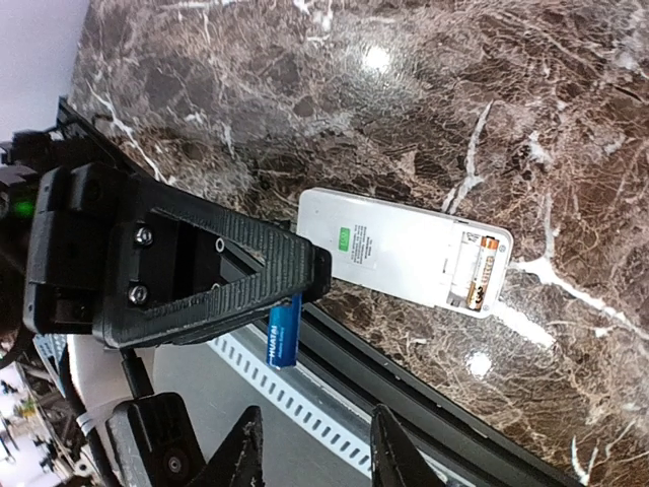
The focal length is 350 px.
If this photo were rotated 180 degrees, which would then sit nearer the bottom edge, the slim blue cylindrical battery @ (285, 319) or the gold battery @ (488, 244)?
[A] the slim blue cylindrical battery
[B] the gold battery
B
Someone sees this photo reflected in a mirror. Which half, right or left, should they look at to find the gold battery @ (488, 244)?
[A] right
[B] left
B
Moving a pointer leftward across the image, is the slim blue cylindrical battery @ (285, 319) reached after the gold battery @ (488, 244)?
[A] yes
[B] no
A
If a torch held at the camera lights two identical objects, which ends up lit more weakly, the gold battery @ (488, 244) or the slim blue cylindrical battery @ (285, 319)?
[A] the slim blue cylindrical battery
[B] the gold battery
B
